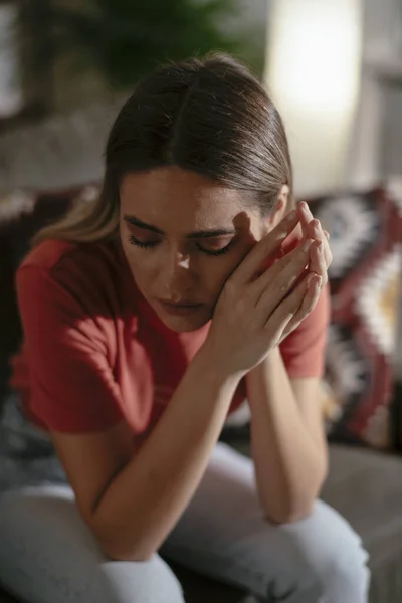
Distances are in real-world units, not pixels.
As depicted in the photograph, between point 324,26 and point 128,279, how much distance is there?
125 centimetres

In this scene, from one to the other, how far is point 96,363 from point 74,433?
0.27 feet

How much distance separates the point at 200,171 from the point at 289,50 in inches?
51.2

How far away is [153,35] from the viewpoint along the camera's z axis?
2281mm

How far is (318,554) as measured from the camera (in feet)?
3.14

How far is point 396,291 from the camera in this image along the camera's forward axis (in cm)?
147

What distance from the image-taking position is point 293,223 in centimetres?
80

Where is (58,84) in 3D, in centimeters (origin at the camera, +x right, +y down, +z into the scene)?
(-45, -69, 253)

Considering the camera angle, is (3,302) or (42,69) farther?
(42,69)

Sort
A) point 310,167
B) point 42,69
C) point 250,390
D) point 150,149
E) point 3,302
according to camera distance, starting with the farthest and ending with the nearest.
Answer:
point 42,69 > point 310,167 > point 3,302 > point 250,390 > point 150,149

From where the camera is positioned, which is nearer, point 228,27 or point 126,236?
point 126,236

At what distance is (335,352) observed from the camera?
142cm

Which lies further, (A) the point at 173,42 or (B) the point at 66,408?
(A) the point at 173,42

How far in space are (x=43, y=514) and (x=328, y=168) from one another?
134cm

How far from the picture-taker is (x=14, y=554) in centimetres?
95

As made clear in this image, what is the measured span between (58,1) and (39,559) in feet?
6.61

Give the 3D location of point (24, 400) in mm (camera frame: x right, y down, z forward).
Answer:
(-247, 139, 1119)

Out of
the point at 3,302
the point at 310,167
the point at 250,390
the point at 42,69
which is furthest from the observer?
the point at 42,69

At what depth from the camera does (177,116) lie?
2.48 ft

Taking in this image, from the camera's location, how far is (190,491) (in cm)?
86

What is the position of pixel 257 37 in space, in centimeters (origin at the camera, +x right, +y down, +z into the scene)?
(16, -72, 219)

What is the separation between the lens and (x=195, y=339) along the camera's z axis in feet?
3.28

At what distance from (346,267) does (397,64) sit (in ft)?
2.82
